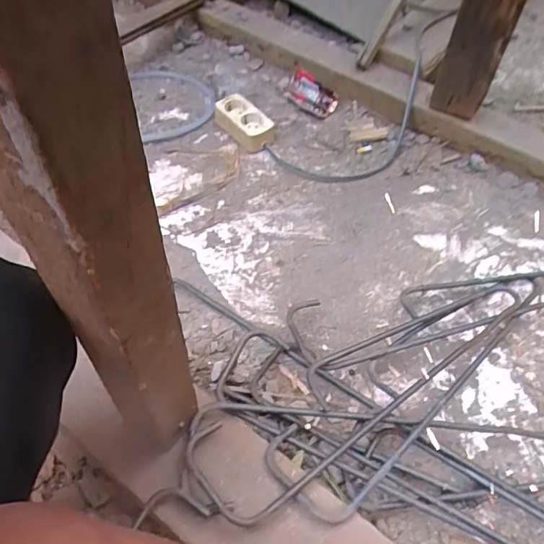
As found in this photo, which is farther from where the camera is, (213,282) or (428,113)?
(428,113)

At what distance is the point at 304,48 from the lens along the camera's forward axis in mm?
943

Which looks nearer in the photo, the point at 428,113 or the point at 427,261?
the point at 427,261

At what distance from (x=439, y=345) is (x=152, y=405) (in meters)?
0.378

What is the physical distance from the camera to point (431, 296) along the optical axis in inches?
26.12

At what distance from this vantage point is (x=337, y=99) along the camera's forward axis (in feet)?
2.858

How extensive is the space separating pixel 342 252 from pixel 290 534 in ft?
1.236

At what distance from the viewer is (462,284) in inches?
26.19

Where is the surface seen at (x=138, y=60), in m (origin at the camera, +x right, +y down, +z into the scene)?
(-0.272, -0.430, 1.020)

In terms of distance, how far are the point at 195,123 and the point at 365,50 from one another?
1.015 feet

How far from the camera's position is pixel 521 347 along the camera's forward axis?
0.625m

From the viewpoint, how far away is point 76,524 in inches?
10.24

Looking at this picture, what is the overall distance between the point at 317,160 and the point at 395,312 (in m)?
0.294

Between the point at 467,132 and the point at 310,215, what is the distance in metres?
0.290

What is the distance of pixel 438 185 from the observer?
2.580 feet

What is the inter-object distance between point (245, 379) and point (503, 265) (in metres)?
0.394

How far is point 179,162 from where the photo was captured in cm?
82.3

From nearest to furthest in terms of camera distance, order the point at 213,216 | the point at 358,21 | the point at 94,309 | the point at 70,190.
1. the point at 70,190
2. the point at 94,309
3. the point at 213,216
4. the point at 358,21

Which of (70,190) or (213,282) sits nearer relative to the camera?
(70,190)

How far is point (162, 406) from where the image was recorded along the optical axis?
0.420 m

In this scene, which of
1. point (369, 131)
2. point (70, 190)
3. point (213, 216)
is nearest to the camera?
point (70, 190)

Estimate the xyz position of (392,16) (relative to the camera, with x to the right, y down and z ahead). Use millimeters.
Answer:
(201, -423, 835)

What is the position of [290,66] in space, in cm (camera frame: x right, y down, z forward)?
(3.3, -36.8, 90.2)
